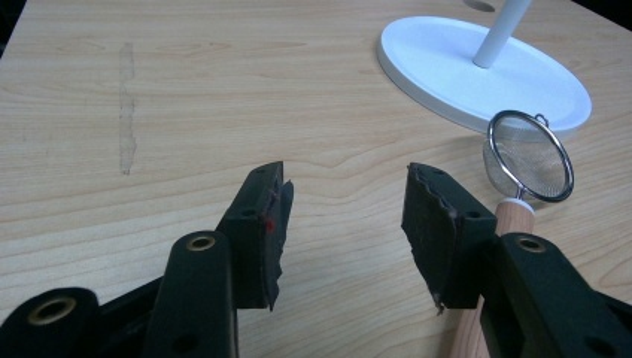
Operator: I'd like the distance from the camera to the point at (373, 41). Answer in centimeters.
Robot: around 34.5 cm
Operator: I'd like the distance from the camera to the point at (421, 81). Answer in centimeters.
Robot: around 28.0 cm
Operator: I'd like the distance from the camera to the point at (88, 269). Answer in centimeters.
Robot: around 14.5 cm
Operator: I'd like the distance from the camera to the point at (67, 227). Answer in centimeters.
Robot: around 15.6 cm
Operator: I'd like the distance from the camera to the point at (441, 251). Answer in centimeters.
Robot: around 8.0 cm
